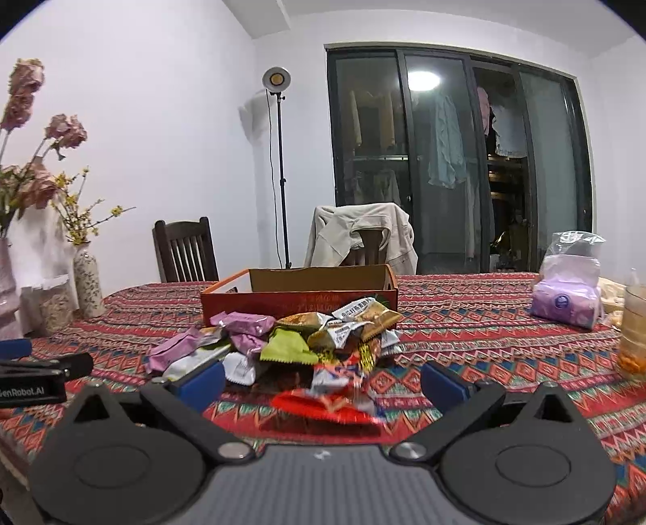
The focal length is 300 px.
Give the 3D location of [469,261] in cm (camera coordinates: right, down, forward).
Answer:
(119.5, -25.5, 226.0)

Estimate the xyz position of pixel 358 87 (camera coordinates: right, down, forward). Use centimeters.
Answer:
(27.3, -161.4, 195.4)

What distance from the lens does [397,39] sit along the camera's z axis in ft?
5.481

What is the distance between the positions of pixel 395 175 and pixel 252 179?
107.9 centimetres

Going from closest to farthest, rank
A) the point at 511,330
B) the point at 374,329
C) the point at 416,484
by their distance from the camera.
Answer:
the point at 416,484
the point at 374,329
the point at 511,330

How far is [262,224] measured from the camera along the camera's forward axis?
2161 mm

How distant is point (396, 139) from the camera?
6.769 feet

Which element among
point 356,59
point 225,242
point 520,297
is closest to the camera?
point 520,297

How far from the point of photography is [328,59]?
1.848m

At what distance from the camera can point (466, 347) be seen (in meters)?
0.381

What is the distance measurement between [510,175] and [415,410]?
328.6 centimetres

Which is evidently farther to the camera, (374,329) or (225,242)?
(225,242)

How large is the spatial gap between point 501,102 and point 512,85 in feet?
1.161

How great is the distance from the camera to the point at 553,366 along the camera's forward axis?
291 millimetres

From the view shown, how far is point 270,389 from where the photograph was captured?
0.319 meters

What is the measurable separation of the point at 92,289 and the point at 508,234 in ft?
11.984

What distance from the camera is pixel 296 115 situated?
193.9 centimetres

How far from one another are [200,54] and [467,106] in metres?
1.978

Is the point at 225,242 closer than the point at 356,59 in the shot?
Yes

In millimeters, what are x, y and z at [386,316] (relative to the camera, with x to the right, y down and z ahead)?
(81, 32, 379)

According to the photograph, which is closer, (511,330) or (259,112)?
(511,330)

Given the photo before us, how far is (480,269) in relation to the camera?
2.146 meters

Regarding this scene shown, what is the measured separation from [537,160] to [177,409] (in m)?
2.749
